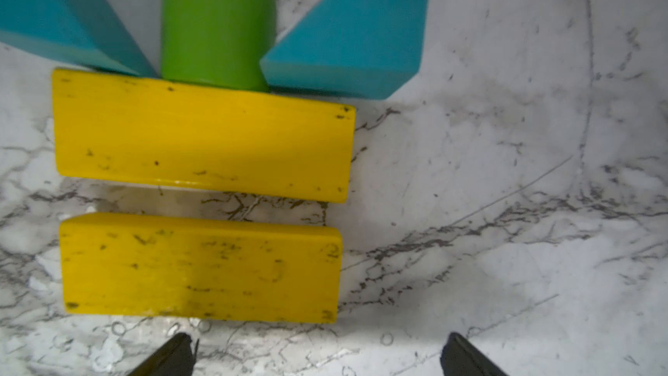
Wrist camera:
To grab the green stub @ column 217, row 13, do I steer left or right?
Left

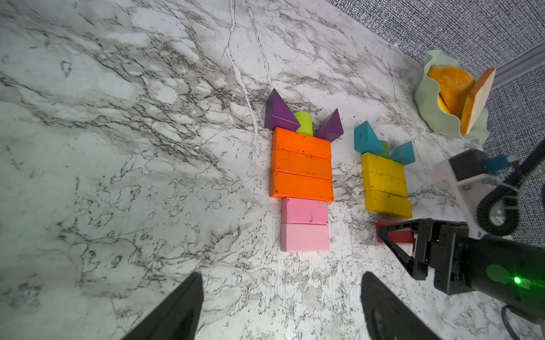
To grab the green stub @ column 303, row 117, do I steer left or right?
Right

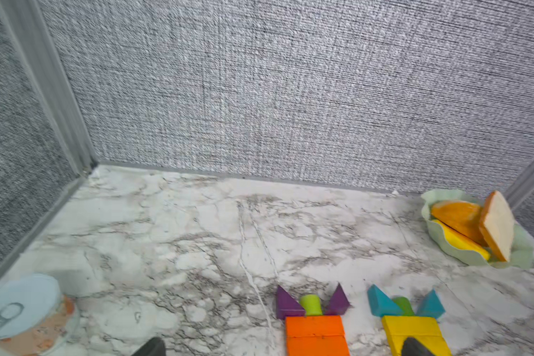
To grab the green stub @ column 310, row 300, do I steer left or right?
Right

